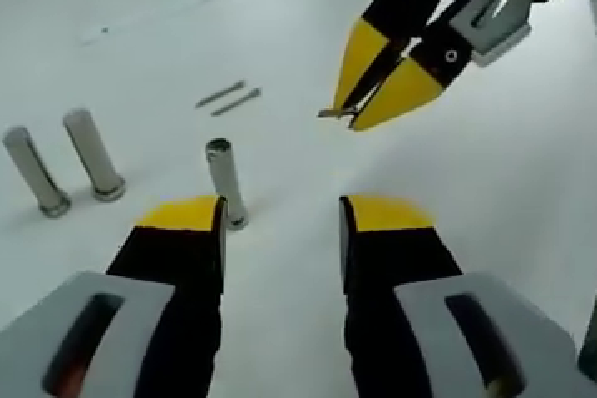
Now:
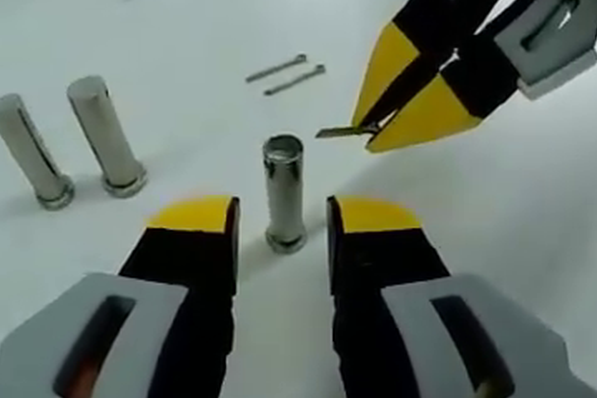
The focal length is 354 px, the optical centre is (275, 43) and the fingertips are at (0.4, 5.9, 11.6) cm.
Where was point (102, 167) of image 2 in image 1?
[91, 179]
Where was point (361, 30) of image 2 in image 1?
[305, 51]
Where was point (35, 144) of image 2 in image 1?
[39, 164]
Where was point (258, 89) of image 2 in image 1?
[206, 111]
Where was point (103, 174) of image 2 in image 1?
[93, 184]
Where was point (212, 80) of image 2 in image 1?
[168, 107]
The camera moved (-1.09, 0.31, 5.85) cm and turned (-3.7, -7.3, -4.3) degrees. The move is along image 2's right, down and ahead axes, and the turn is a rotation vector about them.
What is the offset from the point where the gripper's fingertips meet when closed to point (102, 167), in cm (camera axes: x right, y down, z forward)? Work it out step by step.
Match in image 1: (91, 179)
Lens distortion: too large to triangulate
Depth by eye ≈ 15.7 cm
Right of the camera ≈ -8.8 cm
Down from the camera ≈ 6.3 cm
Offset = (right, down, depth) − fingertips = (-8.8, 6.3, 15.7) − (0.4, 5.9, 11.6) = (-9.2, 0.4, 4.1) cm
Between the fingers? no
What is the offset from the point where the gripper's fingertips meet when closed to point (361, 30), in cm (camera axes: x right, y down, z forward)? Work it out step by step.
Match in image 1: (305, 51)
Lens distortion: too large to triangulate
Depth by eye ≈ 31.8 cm
Right of the camera ≈ 8.0 cm
Down from the camera ≈ -1.2 cm
Offset = (right, down, depth) − fingertips = (8.0, -1.2, 31.8) − (0.4, 5.9, 11.6) = (7.6, -7.1, 20.2) cm
Between the fingers? no
